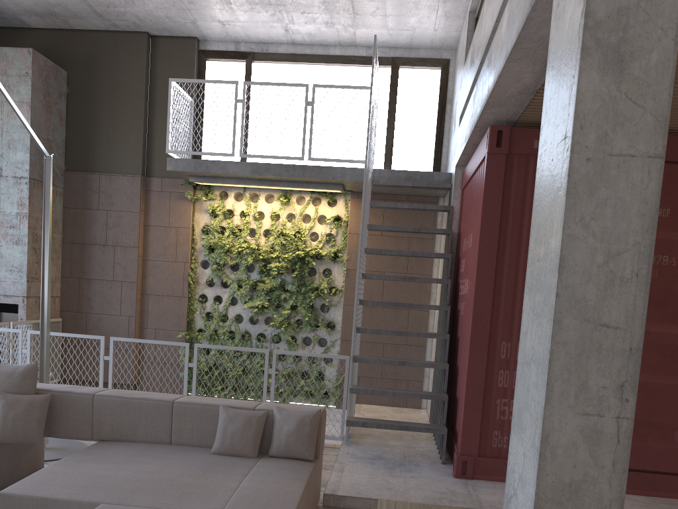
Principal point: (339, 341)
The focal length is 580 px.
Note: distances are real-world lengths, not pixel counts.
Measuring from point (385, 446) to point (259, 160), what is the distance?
467cm

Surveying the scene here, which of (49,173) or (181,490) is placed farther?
(49,173)

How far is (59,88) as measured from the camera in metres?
8.16

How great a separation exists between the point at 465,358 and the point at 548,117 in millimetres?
3232

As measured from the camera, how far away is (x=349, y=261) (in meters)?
8.22

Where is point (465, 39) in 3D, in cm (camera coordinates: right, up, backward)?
(150, 359, -689)

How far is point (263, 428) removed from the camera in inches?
166

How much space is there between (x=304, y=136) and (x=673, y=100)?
169 inches

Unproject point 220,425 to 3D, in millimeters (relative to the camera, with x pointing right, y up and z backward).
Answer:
(-855, -600, -4200)

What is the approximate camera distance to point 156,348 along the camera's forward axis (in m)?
8.63

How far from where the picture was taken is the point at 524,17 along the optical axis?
10.6ft

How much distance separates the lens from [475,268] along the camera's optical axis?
5357mm

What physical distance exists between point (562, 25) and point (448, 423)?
467cm

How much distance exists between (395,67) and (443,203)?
6.64ft

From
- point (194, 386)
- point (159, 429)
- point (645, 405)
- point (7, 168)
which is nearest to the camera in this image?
point (159, 429)

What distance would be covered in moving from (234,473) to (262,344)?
16.1ft

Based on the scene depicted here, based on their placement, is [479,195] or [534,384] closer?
[534,384]

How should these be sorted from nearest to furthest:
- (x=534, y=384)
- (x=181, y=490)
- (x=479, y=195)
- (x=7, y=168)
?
(x=534, y=384), (x=181, y=490), (x=479, y=195), (x=7, y=168)

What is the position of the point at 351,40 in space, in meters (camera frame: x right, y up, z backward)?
(0.18, 4.14, -7.96)

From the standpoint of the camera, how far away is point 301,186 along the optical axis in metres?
7.65

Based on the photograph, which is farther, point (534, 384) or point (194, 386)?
point (194, 386)

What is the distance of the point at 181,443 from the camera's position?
4.35 metres

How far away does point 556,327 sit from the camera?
2.18m
